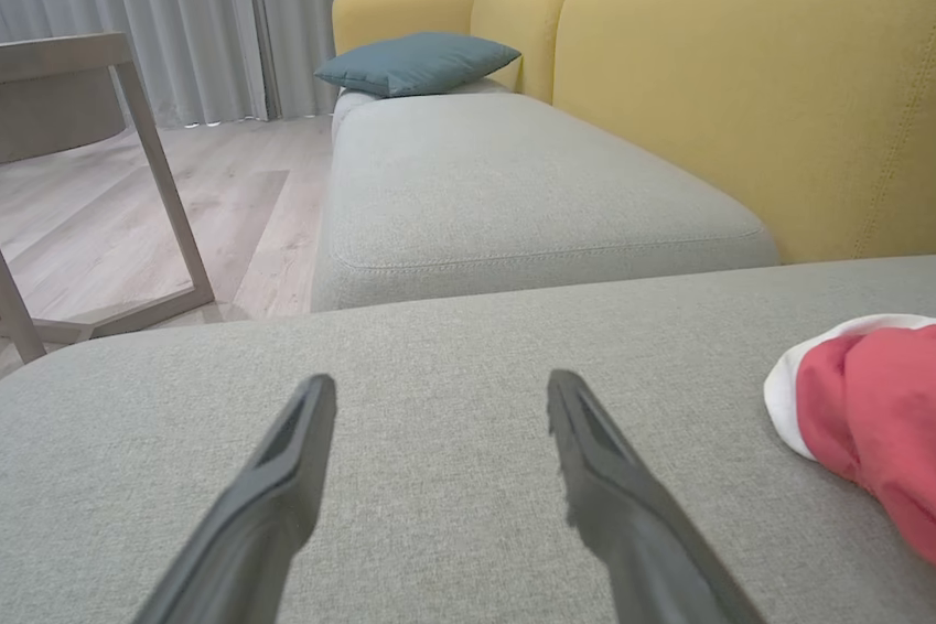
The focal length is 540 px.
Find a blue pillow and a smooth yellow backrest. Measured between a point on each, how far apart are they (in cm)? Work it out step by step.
Blue pillow: pixel (421, 63), depth ≈ 155.2 cm
Smooth yellow backrest: pixel (872, 68), depth ≈ 54.3 cm
Offset across the image ≈ 72.7 cm
Depth offset = 155.2 − 54.3 = 100.9 cm
Distance = √(offset across the image² + depth offset²) = √(72.7² + 100.9²) = 124.4 cm
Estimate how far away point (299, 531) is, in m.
0.080
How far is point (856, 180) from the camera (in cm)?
58.6
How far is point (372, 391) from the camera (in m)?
0.321
